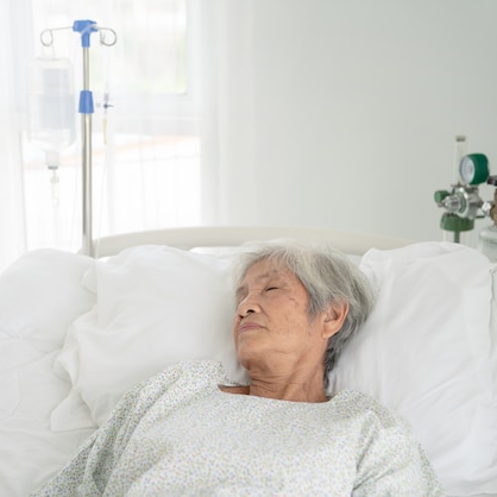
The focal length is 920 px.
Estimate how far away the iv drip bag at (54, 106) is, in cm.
247.5
